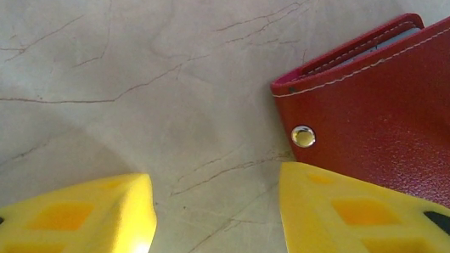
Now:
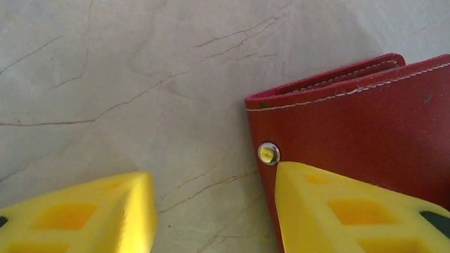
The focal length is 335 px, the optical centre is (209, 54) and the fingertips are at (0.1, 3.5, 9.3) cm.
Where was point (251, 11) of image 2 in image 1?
out of view
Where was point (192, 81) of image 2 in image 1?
[211, 65]
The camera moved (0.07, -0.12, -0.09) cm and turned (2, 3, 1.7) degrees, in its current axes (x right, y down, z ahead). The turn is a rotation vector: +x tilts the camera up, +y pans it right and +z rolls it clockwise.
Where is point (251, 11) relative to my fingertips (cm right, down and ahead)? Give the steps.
Match in image 1: out of view, so can't triangulate
Estimated depth ≈ 10.3 cm
Right of the camera = (x − centre x) × depth / focal length = (251 − 209) × 10.3 / 335 = 1.3 cm
Down from the camera = (y − centre y) × depth / focal length = (11 − 54) × 10.3 / 335 = -1.3 cm
From the fingertips = (right, down, depth) − fingertips = (1.3, -1.3, 10.3) − (0.1, 3.5, 9.3) = (1.2, -4.8, 1.0) cm
Between the fingers? no
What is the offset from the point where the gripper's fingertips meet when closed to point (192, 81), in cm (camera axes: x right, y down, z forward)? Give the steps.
Match in image 1: (211, 65)
Lens distortion: small
Without the rotation = (211, 65) rotated by (-2, -3, -1.7) degrees = (194, 77)
Shift in y = 77 − 81 = -4 px, too small to triangulate
Estimated depth ≈ 9.4 cm
Right of the camera = (x − centre x) × depth / focal length = (192 − 209) × 9.4 / 335 = -0.5 cm
Down from the camera = (y − centre y) × depth / focal length = (81 − 54) × 9.4 / 335 = 0.8 cm
From the fingertips = (right, down, depth) − fingertips = (-0.5, 0.8, 9.4) − (0.1, 3.5, 9.3) = (-0.6, -2.7, 0.1) cm
Between the fingers? no
